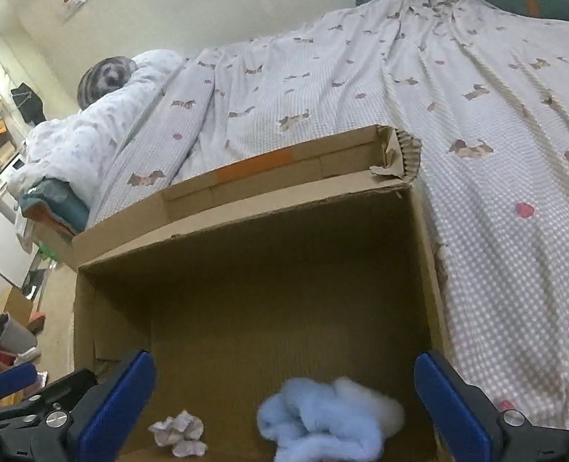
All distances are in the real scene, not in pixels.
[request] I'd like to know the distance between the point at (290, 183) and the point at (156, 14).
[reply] 144.1 centimeters
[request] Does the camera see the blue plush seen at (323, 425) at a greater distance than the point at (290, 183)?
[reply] nope
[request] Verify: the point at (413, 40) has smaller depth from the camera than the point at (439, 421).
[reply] nope
